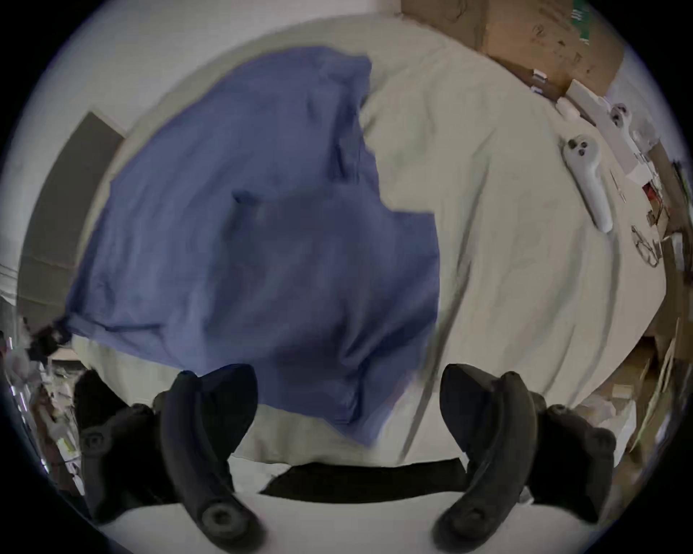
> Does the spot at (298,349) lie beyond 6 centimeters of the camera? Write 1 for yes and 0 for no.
1
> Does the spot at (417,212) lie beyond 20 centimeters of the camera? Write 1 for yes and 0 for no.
0
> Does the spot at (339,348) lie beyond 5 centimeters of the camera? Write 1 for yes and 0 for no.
1
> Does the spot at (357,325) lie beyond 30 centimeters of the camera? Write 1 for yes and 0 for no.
0
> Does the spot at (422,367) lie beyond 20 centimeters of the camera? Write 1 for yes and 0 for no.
0
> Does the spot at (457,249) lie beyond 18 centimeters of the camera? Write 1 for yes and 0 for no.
0
